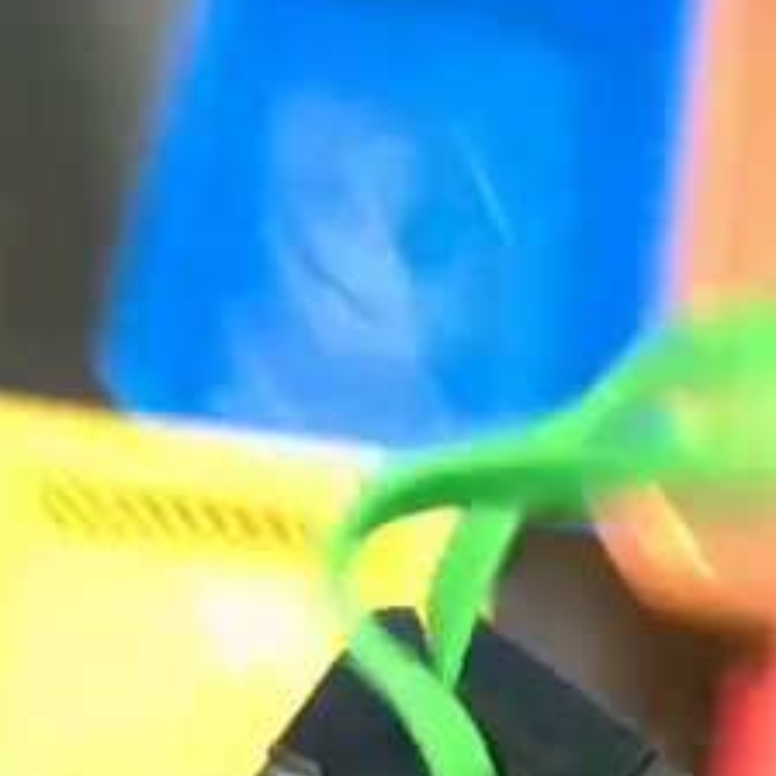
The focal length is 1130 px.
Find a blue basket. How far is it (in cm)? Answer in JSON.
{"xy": [393, 258], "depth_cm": 29.8}
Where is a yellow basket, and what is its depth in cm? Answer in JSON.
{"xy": [91, 653], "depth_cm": 27.2}
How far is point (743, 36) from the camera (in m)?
0.30
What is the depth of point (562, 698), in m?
0.08
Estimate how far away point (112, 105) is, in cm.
30.7
